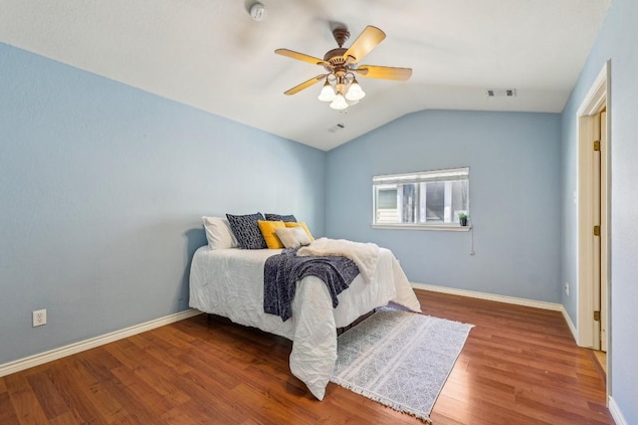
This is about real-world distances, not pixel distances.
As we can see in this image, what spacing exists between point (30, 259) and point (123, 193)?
0.82m

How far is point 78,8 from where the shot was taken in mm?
1869

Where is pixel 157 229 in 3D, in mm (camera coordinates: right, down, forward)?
(-1675, 177, 2883)

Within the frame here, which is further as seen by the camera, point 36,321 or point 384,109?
point 384,109

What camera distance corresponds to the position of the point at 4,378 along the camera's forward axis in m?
1.93

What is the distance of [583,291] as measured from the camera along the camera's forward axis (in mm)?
2363

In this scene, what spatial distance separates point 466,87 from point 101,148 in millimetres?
3808

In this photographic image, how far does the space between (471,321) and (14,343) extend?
393 centimetres

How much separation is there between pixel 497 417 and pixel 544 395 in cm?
45

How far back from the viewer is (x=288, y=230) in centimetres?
322

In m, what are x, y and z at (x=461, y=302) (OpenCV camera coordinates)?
(1.82, 1.15, 3.56)

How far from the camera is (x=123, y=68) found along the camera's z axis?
2.46 m

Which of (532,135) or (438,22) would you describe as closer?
(438,22)

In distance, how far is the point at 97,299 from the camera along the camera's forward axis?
2.44 m

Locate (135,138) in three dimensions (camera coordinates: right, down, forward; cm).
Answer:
(-180, -73, 272)

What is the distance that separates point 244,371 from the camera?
2.02 m

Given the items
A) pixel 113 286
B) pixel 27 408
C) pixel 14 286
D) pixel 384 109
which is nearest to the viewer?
pixel 27 408

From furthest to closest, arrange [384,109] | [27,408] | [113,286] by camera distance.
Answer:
[384,109] → [113,286] → [27,408]

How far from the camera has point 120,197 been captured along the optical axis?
2.61 meters

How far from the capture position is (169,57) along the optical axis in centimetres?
244

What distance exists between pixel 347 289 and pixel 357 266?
0.73 feet

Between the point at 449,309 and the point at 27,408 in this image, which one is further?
the point at 449,309

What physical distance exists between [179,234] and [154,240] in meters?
0.26
